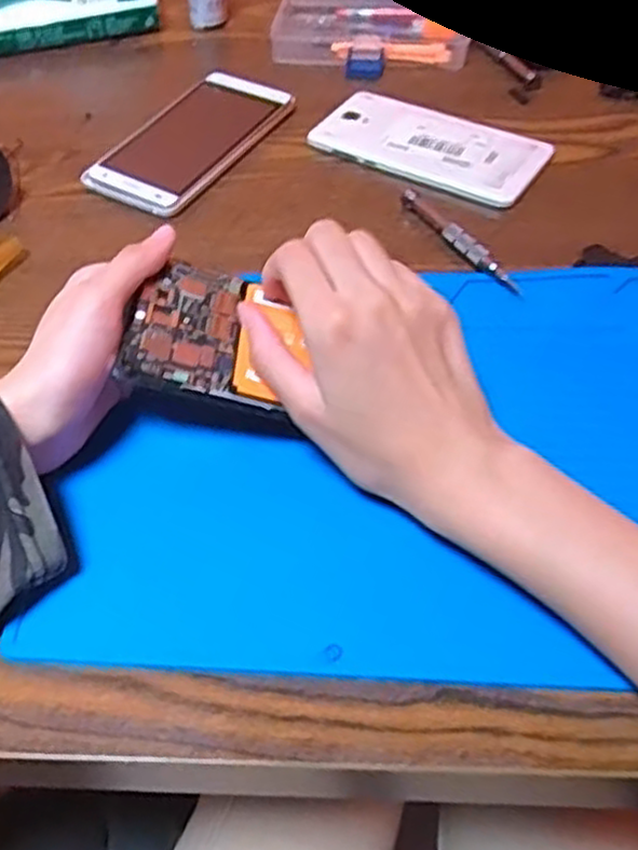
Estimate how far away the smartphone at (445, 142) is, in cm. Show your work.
Opposite edges: (324, 119), (535, 180)
Actual size parallel to the image plane ≈ 14.1 cm
Size in pixels = √((535 − 324)² + (180 − 119)²) = 220 px
Focal length ≈ 790 px
Depth = focal length × actual size / size in pixels = 790 × 14.1 / 220 = 50.6 cm
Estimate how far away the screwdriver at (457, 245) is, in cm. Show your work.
Opposite edges: (403, 191), (519, 294)
Actual size parallel to the image plane ≈ 8.7 cm
Size in pixels = √((519 − 403)² + (294 − 191)²) = 155 px
Depth = focal length × actual size / size in pixels = 790 × 8.7 / 155 = 44.3 cm
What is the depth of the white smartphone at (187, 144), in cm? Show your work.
Opposite edges: (120, 203), (265, 85)
Actual size parallel to the image plane ≈ 12.7 cm
Size in pixels = √((265 − 120)² + (203 − 85)²) = 187 px
Depth = focal length × actual size / size in pixels = 790 × 12.7 / 187 = 53.7 cm
